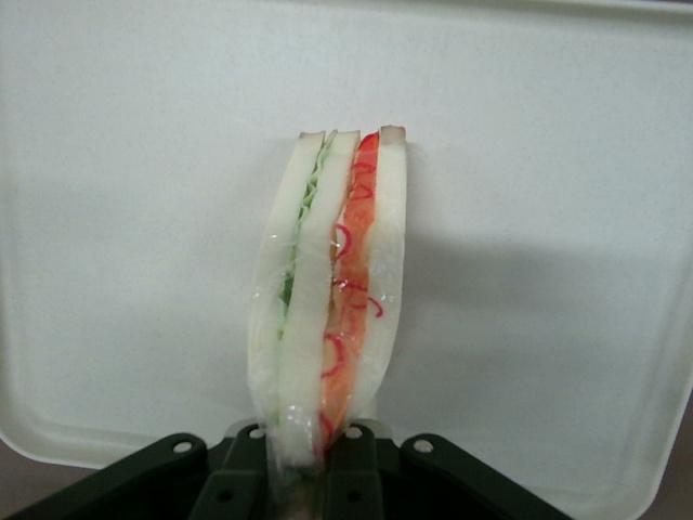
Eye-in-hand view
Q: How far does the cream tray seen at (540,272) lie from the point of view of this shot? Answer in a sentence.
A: From the lens, the cream tray seen at (540,272) is about 21.0 cm away.
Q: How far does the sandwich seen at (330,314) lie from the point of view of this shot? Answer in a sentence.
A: From the lens, the sandwich seen at (330,314) is about 13.1 cm away.
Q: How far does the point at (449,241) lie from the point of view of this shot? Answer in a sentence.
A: From the lens, the point at (449,241) is about 20.9 cm away.
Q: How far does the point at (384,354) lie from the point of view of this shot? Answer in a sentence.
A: From the lens, the point at (384,354) is about 13.3 cm away.
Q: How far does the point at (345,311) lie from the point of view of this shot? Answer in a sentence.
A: From the lens, the point at (345,311) is about 13.3 cm away.
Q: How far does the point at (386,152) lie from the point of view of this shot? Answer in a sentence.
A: From the lens, the point at (386,152) is about 17.3 cm away.
